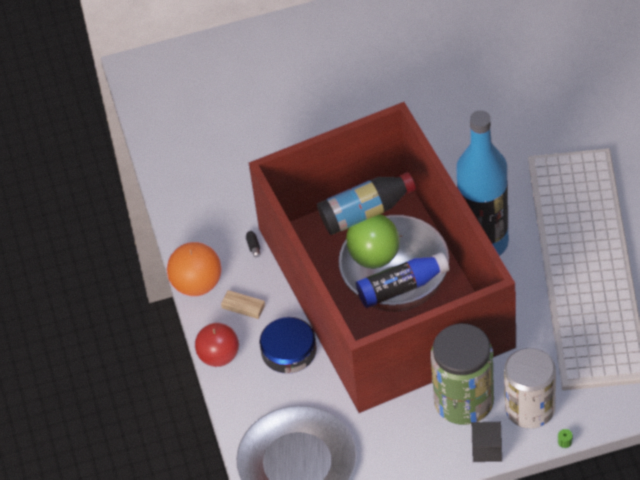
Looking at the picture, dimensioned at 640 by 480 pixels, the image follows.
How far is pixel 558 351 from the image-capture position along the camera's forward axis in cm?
366.7

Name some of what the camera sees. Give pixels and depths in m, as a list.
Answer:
- can [530,388]: 3.521 m
- plug [253,243]: 3.821 m

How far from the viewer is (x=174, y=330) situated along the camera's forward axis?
462.4cm

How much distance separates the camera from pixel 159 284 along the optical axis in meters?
4.630

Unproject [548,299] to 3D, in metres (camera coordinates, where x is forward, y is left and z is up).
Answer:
(3.738, -0.346, -0.090)

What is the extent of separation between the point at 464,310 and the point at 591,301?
255 mm

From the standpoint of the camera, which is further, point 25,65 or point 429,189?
point 25,65

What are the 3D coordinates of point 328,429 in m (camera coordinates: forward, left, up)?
(3.620, -0.012, -0.278)

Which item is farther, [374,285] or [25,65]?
[25,65]

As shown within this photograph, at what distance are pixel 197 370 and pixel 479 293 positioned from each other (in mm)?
460

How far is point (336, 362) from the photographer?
365.8 cm

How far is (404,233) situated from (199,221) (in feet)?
1.091

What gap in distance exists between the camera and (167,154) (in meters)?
3.960

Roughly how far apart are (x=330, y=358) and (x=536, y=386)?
1.120ft

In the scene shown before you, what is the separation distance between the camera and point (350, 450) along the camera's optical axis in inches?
141.41

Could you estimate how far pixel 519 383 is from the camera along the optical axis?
352.6cm

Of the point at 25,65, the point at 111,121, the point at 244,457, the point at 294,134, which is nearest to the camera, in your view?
the point at 244,457

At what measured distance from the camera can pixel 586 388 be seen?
3.642 metres
